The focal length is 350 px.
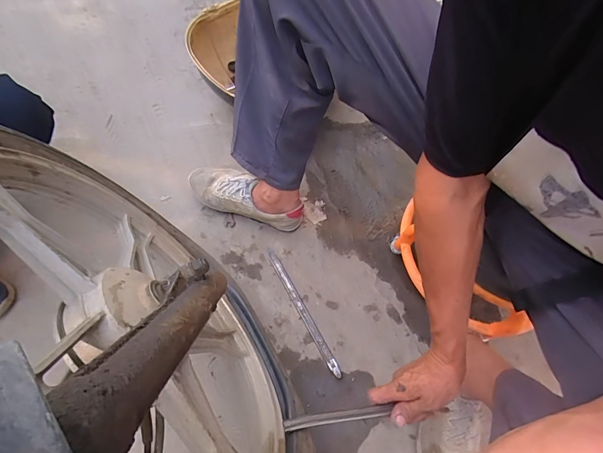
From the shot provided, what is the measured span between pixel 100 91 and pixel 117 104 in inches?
3.57

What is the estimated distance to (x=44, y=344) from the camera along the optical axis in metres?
0.687

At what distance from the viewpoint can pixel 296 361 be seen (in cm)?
67.3

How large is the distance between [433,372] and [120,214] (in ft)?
1.651

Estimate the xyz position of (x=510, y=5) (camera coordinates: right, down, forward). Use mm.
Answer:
(137, -144, 227)

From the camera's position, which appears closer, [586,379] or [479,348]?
[586,379]

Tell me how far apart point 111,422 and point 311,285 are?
59.5cm

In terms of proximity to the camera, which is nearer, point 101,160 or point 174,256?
point 174,256

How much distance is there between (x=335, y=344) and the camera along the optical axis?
68.7cm

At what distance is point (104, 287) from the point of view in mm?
341

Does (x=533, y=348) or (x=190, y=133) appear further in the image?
(x=190, y=133)

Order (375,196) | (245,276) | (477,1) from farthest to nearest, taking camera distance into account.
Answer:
1. (375,196)
2. (245,276)
3. (477,1)

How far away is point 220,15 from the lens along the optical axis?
864 mm

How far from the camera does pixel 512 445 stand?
0.317 metres

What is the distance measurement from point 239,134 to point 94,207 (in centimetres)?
26.7

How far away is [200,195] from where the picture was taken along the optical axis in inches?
30.49

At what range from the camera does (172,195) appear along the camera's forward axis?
2.693ft

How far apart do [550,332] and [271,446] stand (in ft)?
1.156

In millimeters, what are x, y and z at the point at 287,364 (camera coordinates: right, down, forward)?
(-28, 267, 670)

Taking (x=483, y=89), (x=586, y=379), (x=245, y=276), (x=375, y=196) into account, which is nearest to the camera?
(x=483, y=89)

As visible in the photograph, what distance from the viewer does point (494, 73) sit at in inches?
10.22

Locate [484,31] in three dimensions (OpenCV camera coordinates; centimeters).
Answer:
(12.9, -13.8, 24.5)

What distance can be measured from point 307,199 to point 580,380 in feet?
1.900
